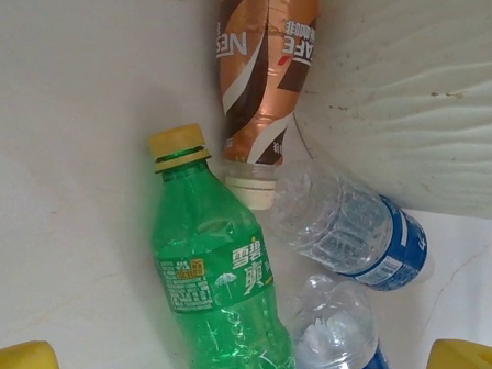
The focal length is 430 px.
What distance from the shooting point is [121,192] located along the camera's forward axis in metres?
0.243

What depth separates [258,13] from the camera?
0.796ft

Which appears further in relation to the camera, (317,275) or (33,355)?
(317,275)

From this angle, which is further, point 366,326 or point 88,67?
point 366,326

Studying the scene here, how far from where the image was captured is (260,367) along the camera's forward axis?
234mm

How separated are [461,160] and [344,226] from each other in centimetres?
7.5

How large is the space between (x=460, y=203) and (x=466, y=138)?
61mm

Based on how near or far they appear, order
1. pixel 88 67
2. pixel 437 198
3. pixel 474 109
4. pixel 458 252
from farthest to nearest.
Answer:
1. pixel 458 252
2. pixel 437 198
3. pixel 88 67
4. pixel 474 109

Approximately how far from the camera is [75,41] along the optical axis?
0.229 m

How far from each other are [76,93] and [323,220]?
6.16 inches

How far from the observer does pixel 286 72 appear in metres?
0.250

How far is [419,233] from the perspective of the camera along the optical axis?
314 mm

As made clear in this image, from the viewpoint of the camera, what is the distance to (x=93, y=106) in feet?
0.768

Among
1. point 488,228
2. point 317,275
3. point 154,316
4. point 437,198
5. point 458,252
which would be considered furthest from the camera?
point 488,228

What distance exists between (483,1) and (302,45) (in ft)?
0.300

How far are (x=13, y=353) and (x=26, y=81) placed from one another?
6.70 inches

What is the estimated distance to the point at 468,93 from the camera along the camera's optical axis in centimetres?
21.2

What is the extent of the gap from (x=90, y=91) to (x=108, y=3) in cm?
5.0

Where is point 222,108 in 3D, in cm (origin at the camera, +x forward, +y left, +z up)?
(28.4, 1.6, 4.9)

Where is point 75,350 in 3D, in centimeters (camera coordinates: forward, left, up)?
(22.6, 9.2, -9.0)

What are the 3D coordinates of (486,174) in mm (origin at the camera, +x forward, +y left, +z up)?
(232, -128, 5)

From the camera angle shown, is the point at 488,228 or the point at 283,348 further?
the point at 488,228

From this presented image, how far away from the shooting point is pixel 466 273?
47.4 cm
